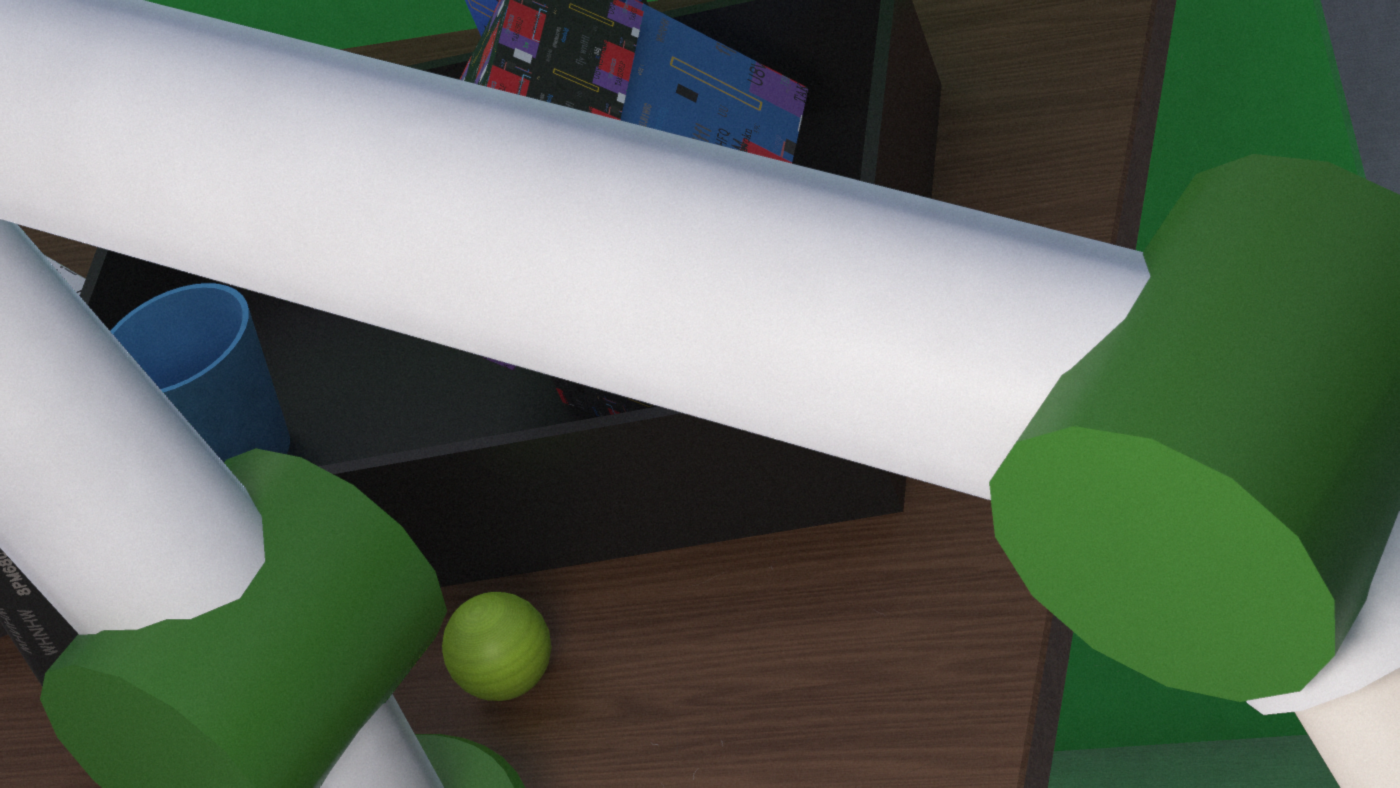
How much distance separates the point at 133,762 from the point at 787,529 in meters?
0.331

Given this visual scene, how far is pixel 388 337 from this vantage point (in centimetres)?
164.8

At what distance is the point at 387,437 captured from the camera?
1589mm

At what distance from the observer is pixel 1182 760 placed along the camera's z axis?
245.6cm

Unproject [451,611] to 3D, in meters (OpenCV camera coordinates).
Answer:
(-0.109, 0.095, 1.487)

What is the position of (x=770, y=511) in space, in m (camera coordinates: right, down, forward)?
(0.030, 0.050, 1.448)

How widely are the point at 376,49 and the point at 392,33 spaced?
30.2 centimetres

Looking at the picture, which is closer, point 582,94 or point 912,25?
point 582,94

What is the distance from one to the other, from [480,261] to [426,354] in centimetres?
63.7

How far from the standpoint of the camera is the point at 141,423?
1.203 m

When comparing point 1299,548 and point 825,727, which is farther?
point 825,727

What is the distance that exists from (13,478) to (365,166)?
9.69 inches

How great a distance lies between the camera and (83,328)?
1198 millimetres

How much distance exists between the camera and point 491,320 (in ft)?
3.290

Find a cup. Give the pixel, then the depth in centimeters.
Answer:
(223,358), 154.4 centimeters

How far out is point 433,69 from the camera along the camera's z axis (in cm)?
167.9

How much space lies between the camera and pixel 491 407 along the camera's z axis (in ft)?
5.186
